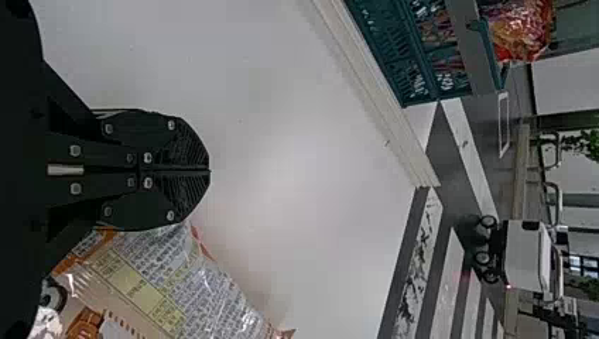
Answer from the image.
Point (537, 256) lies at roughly 133.4 in from the camera.
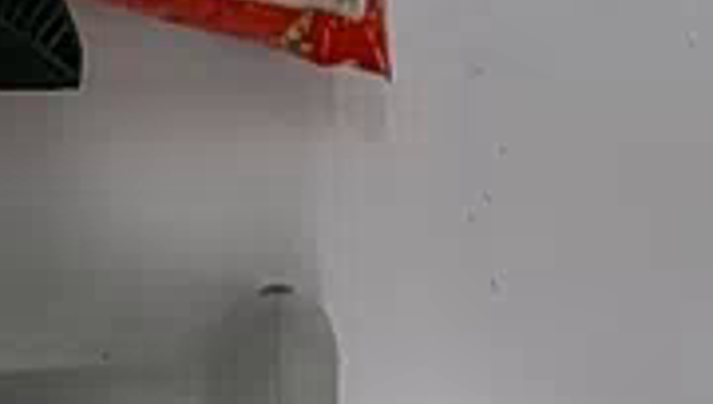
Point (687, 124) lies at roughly 17.4 in from the camera.
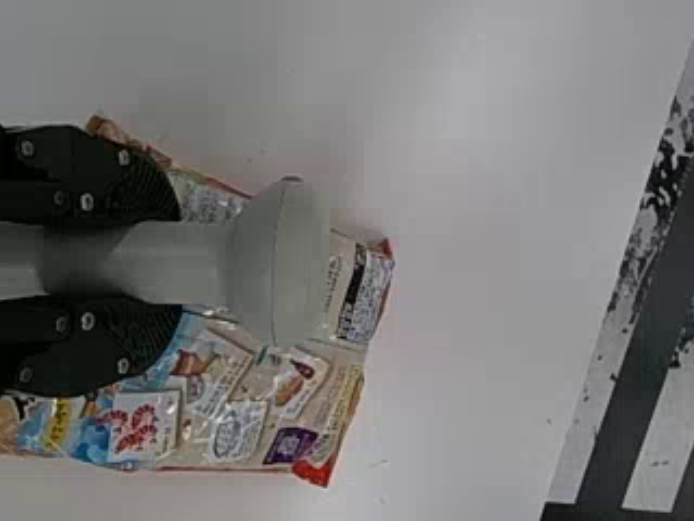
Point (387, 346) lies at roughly 14.0 in from the camera.
